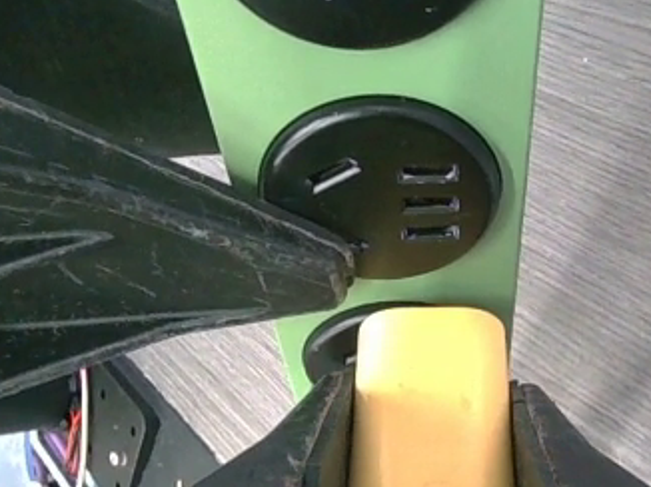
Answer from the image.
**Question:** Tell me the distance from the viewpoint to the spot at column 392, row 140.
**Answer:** Approximately 0.112 m.

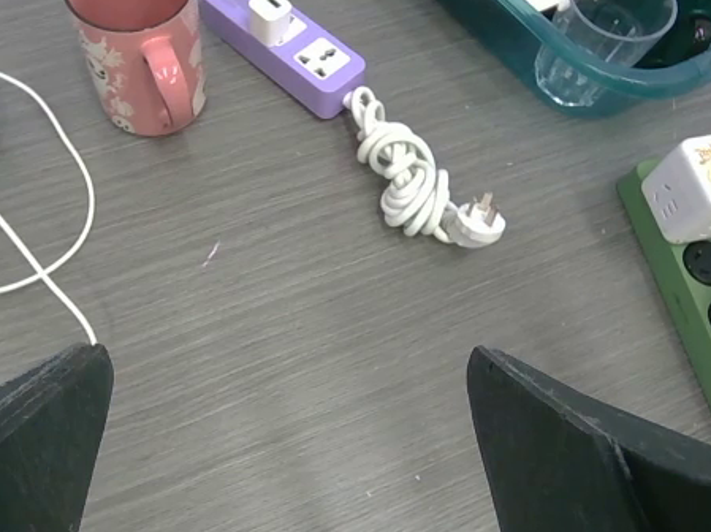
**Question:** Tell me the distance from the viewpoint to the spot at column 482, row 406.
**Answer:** Approximately 0.143 m.

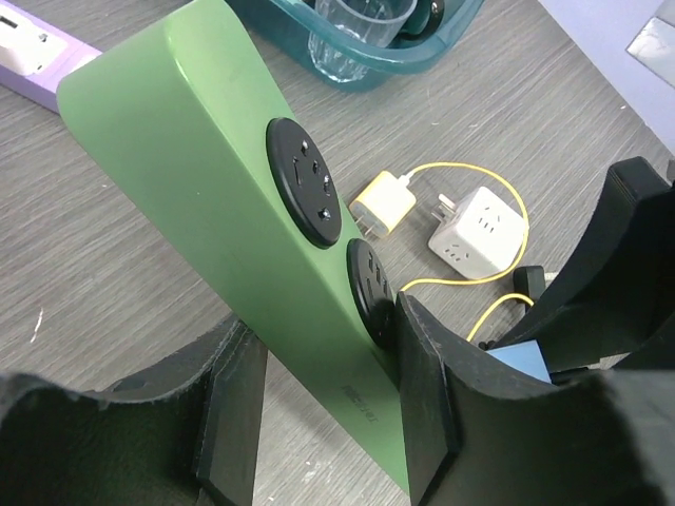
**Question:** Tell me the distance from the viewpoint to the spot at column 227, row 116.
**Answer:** Approximately 0.082 m.

